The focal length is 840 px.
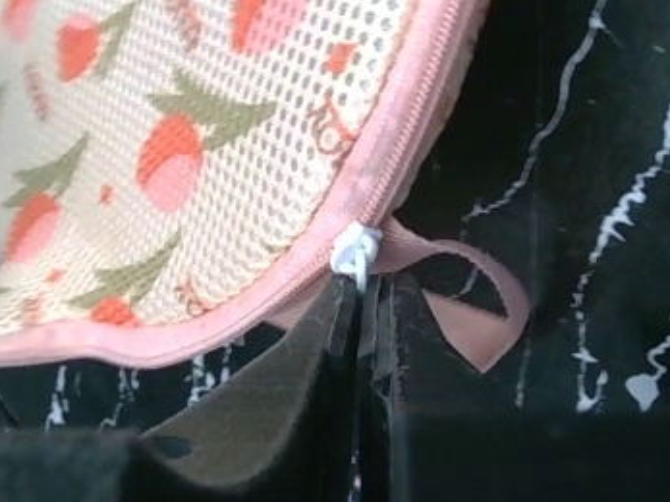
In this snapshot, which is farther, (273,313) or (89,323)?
(89,323)

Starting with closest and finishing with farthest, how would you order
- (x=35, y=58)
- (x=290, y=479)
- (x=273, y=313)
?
(x=290, y=479), (x=273, y=313), (x=35, y=58)

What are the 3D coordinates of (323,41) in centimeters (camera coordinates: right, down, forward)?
(-0.2, -4.1, 16.2)

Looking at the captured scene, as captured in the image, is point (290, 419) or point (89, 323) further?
point (89, 323)

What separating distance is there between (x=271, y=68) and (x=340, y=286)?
0.197 feet

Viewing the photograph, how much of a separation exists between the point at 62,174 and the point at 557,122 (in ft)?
0.43

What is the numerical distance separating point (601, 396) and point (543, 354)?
1.7cm

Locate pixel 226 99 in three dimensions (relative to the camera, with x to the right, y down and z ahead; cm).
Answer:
(-2.3, -3.3, 18.2)

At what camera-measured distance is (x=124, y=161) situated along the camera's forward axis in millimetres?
208

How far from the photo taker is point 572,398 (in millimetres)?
195

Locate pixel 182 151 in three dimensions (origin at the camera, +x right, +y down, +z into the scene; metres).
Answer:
(-0.034, -0.023, 0.191)

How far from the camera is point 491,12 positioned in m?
0.20

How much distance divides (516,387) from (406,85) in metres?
0.09

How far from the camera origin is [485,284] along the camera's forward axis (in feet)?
0.68

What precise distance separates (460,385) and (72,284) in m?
0.14

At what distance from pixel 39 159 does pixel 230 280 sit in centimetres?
10.0

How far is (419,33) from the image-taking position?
0.462 ft

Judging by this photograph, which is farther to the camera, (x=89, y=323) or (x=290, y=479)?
(x=89, y=323)

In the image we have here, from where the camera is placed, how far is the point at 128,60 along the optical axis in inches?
8.42

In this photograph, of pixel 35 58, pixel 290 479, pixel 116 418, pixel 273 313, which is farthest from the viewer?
pixel 116 418

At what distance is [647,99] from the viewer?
6.87 inches

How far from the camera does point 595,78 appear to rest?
0.18 meters

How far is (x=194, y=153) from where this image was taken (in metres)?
0.19
